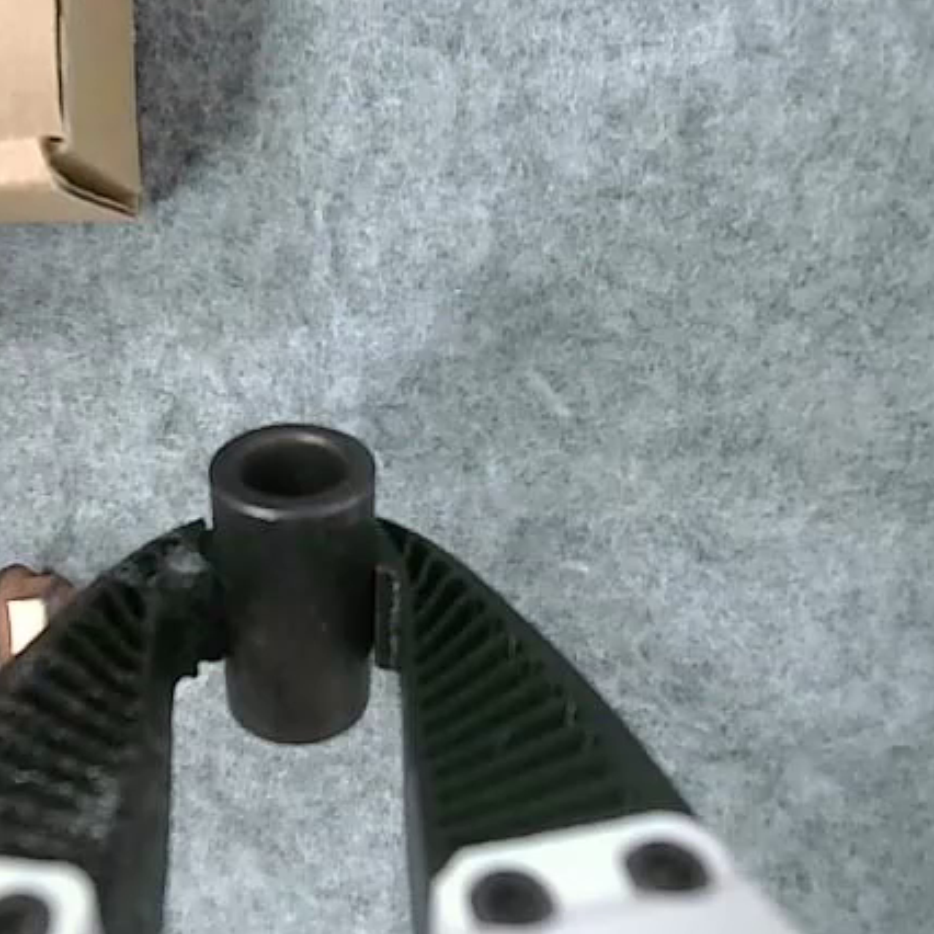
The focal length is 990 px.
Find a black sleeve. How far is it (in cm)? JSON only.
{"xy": [297, 507], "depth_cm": 11.0}
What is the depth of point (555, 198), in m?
0.153
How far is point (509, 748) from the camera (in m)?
0.093
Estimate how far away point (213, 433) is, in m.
0.159
